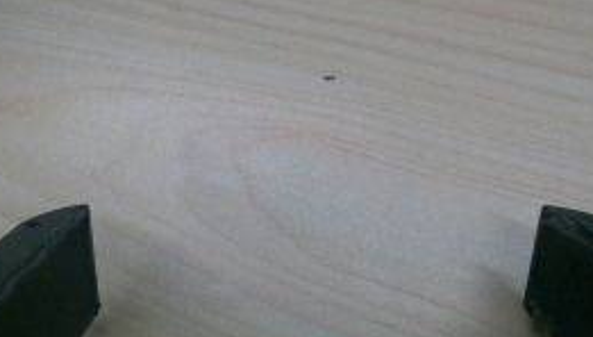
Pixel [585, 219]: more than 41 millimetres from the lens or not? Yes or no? yes
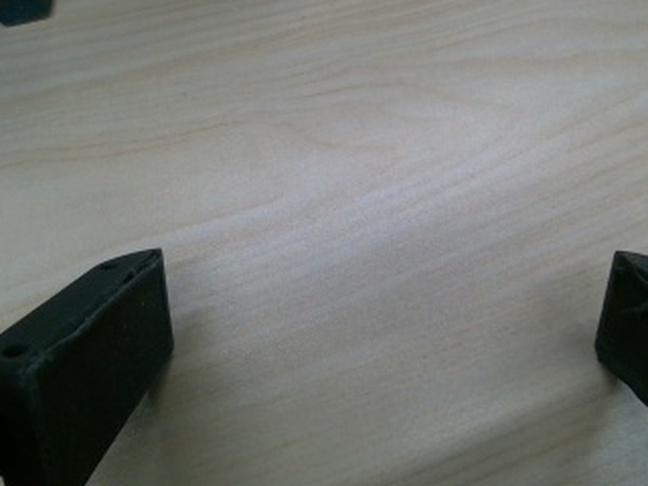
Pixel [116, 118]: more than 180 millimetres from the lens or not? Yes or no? no
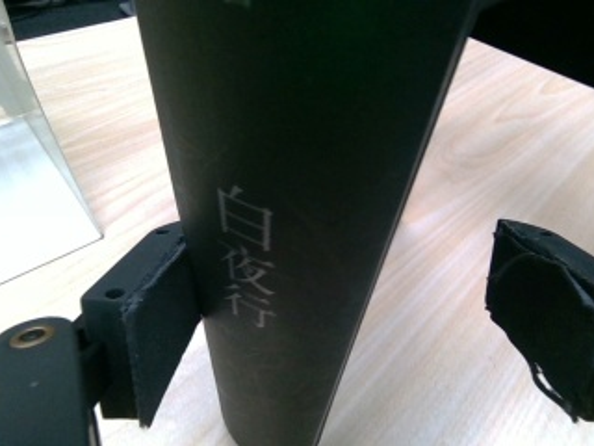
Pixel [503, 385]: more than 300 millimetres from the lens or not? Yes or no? no
